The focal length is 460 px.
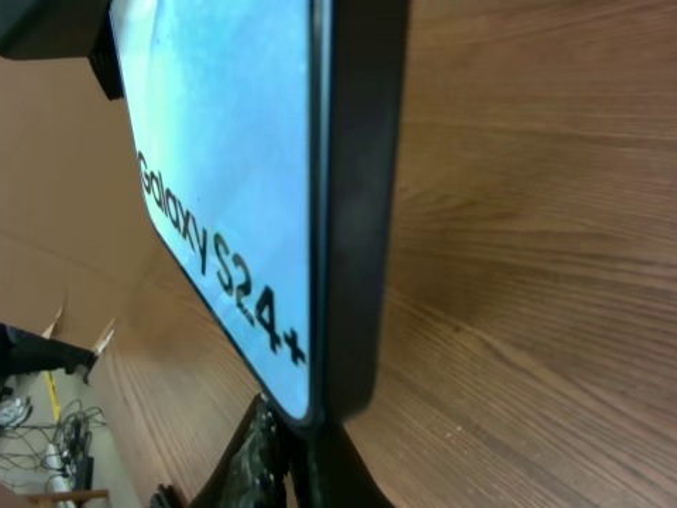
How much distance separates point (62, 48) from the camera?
0.103 m

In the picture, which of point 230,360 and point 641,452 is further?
point 230,360

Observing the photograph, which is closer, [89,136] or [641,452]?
[641,452]

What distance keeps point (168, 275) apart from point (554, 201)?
66.9 cm

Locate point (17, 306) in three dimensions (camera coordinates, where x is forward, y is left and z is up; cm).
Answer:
(79.9, 59.2, -9.8)

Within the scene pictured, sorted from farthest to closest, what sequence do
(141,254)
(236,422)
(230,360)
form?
(141,254) > (230,360) > (236,422)

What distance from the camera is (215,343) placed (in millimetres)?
669

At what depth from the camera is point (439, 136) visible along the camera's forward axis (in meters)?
0.561

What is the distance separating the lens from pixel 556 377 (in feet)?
1.226

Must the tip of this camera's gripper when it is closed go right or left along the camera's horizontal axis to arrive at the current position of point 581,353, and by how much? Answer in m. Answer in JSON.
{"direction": "right", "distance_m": 0.196}

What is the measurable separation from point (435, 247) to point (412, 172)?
0.114 m

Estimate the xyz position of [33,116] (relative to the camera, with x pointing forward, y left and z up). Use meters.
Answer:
(0.716, 0.505, 0.228)

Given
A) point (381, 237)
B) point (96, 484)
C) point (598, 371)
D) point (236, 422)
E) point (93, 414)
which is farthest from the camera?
point (93, 414)

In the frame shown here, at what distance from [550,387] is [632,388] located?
0.054 meters

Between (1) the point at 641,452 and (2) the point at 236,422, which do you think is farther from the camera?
(2) the point at 236,422

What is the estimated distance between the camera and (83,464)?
2543 millimetres

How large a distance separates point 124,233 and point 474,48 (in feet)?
2.254

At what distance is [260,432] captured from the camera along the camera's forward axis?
73 mm

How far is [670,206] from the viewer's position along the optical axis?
37.6 centimetres

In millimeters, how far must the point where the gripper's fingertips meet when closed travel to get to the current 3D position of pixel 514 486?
333

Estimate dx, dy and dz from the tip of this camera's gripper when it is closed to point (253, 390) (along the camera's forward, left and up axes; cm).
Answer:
(48.3, 10.2, -13.9)

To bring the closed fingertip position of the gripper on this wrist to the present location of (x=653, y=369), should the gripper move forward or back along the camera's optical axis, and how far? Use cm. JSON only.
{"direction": "forward", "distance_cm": 24.4}

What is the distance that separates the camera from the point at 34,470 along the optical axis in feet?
9.352

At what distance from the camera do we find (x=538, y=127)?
482mm

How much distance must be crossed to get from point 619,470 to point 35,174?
87.5 cm

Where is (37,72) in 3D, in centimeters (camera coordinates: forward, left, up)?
(70.3, 48.9, 29.5)

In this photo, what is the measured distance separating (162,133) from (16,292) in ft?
2.993
